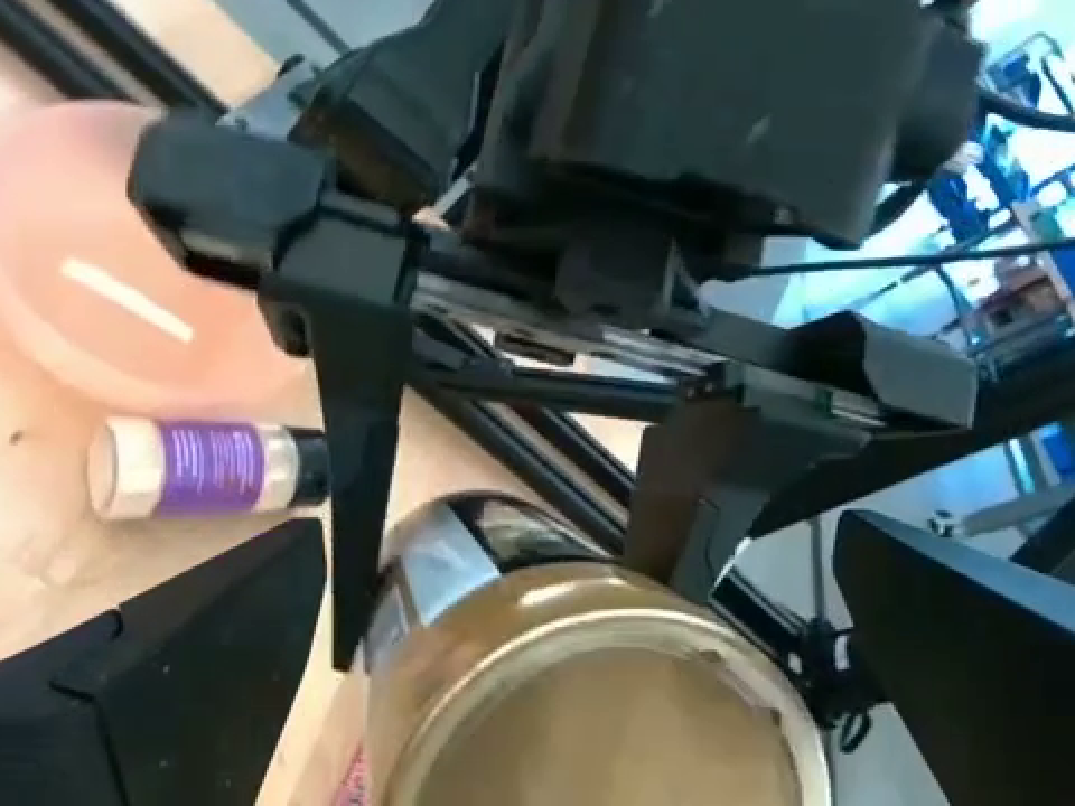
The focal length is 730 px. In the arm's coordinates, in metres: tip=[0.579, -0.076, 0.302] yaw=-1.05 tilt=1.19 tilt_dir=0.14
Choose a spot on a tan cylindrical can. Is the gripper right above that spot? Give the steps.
Tan cylindrical can: at (574, 692)
Where the gripper would land: (531, 558)
Error right in the picture ≈ -0.003 m
Error up in the picture ≈ -0.024 m
Picture right, in the arm's axes = (cos(yaw), sin(yaw)) = (cos(-1.05), sin(-1.05)) = (0.498, -0.867)
Picture up, in the arm's axes = (-sin(yaw), cos(yaw)) = (0.867, 0.498)
Move = error right × picture right + error up × picture up = -0.003 × (0.498, -0.867) + (-0.024) × (0.867, 0.498) = (-0.022, -0.009) m
New position = tip + move = (0.579, -0.076) + (-0.022, -0.009) = (0.557, -0.085) m
Distance to move = √((-0.022)² + (-0.009)²) = 0.024 m
Lined up (within 0.02 m)? 0.024 ≥ 0.02, so no
